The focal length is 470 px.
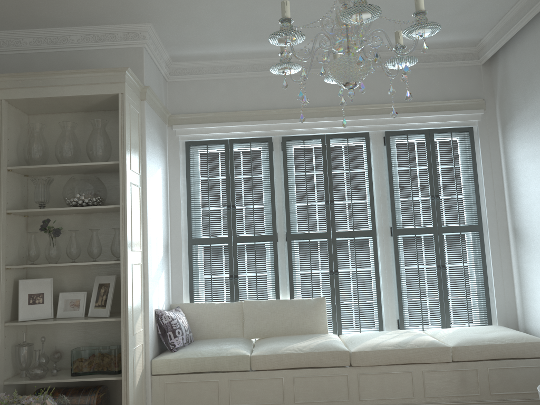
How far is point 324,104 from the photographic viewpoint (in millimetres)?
4672

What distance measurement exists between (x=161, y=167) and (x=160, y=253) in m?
0.80

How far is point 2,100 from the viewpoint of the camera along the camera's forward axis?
3.49 meters

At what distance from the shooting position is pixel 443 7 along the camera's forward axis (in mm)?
3846

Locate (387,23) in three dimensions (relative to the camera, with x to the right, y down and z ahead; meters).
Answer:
(1.03, -1.56, 4.09)

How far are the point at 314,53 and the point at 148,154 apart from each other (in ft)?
8.01

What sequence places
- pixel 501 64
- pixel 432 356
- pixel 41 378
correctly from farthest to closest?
pixel 501 64
pixel 432 356
pixel 41 378

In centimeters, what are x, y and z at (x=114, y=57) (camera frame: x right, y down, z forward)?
(-131, -122, 393)

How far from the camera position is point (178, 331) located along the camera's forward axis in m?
3.92

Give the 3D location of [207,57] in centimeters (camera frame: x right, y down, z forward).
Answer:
(-61, -143, 459)

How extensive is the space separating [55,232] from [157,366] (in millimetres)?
1294

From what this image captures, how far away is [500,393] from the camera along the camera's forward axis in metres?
3.60

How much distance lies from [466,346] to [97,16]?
391 centimetres

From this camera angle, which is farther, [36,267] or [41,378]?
[36,267]

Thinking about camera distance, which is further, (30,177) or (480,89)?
(480,89)

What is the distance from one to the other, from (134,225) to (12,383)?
1379 mm

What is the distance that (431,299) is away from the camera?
443 cm

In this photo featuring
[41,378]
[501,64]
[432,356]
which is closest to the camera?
[41,378]

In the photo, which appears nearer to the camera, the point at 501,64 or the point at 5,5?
the point at 5,5

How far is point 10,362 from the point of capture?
11.3 ft

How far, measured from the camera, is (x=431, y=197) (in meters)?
4.52

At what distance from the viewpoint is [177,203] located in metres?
4.59

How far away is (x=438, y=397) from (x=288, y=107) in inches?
114
